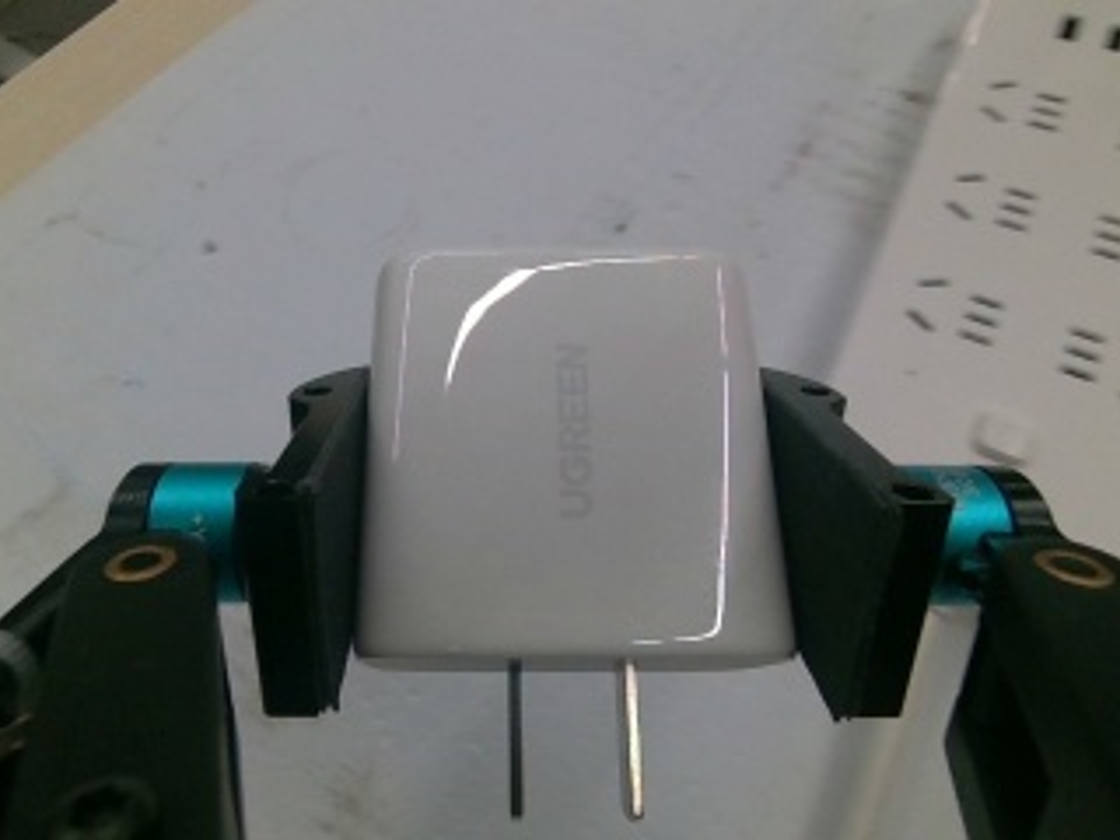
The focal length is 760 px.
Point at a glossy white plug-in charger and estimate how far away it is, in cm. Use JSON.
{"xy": [575, 516], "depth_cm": 8.9}
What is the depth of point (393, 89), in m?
0.310
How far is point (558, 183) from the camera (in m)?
0.279
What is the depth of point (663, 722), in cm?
19.2
